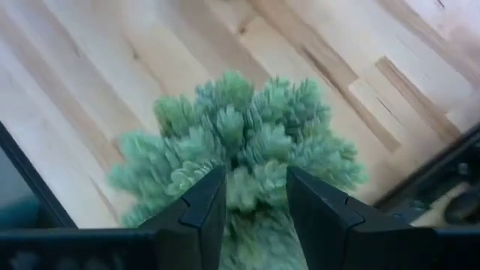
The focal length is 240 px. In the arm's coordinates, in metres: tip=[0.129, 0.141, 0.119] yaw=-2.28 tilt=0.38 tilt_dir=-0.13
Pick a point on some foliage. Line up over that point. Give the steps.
Foliage: pixel (240, 135)
Spot straight below the gripper: (266, 169)
Gap right in the picture ≈ -0.016 m
Gap up in the picture ≈ 0.017 m
Picture right, in the arm's axes = (cos(yaw), sin(yaw)) = (cos(-2.28), sin(-2.28)) = (-0.651, -0.759)
Picture up, in the arm's axes = (-sin(yaw), cos(yaw)) = (0.759, -0.651)
Move = gap right * picture right + gap up * picture up = -0.016 * (-0.651, -0.759) + 0.017 * (0.759, -0.651) = (0.023, 0.001) m
Goal = tip + move = (0.129, 0.141) + (0.023, 0.001) = (0.152, 0.142) m
Length of the move = sqrt(0.023^2 + 0.001^2) = 0.023 m
Already lined up (within 0.02 m)? 0.023 >= 0.02, so no
